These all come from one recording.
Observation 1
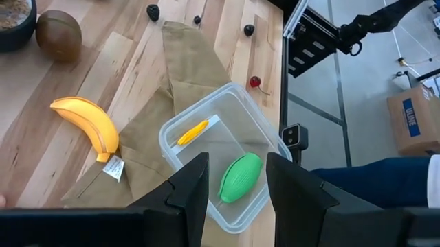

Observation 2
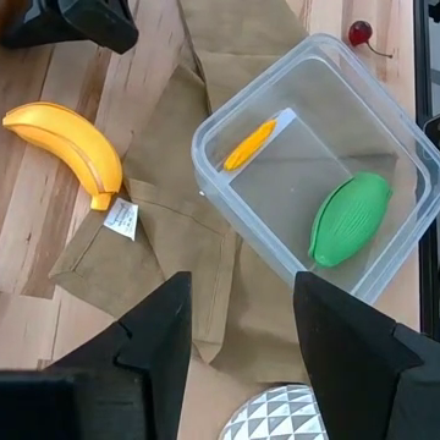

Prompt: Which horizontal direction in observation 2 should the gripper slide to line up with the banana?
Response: left

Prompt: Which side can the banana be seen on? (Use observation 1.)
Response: left

